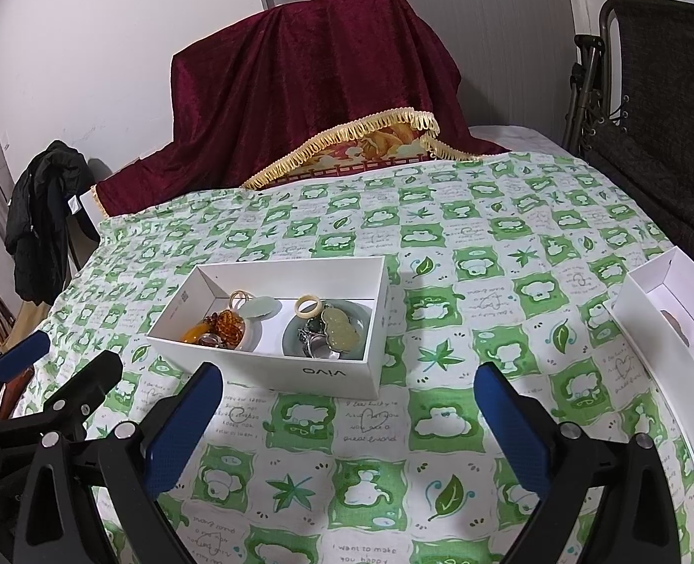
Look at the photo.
pixel [176, 55] distance to camera (m) = 0.368
more remote of pixel [218, 322] and pixel [525, 386] = pixel [218, 322]
estimated 3D distance, pixel [176, 55] to pixel [252, 314] (m) = 0.492
depth to pixel [498, 345] (m) = 0.195
depth difference (pixel [203, 99] farther than pixel [252, 314]) (m) = 0.134
distance from camera to pixel [386, 435] (m) = 0.168
distance from pixel [218, 322] to pixel [498, 345] (m) = 0.227
3D dist pixel [203, 99] to pixel [386, 435] (m) = 0.525
